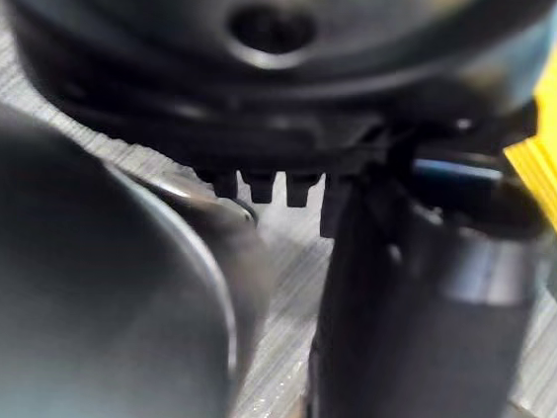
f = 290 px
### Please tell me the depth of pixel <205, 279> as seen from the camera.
11 centimetres

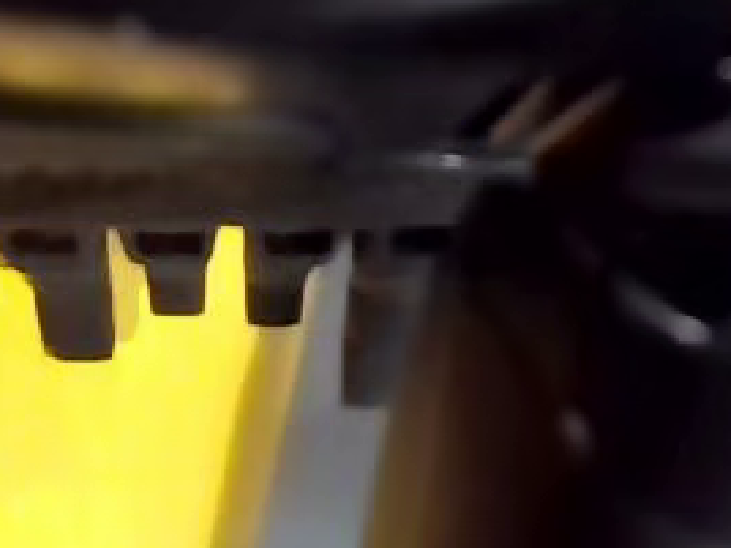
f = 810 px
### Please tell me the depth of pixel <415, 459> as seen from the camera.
6 centimetres

